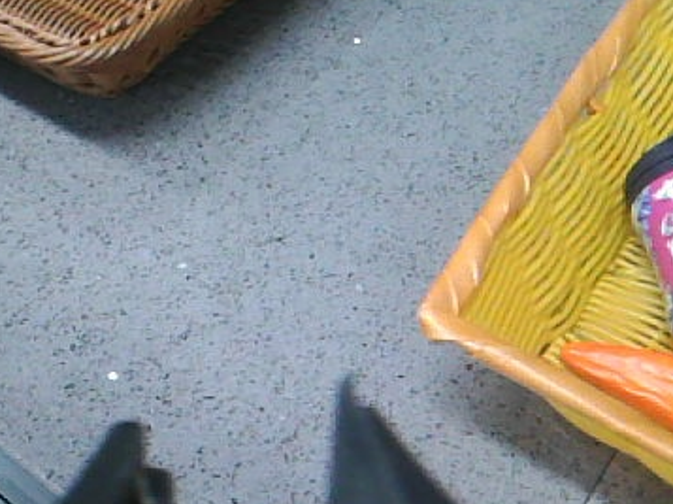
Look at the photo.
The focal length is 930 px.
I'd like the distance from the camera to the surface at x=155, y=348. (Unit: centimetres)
Approximately 38.9cm.

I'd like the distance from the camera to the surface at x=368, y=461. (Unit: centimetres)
Approximately 9.8cm.

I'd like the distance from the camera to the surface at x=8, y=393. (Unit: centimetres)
Approximately 37.3cm.

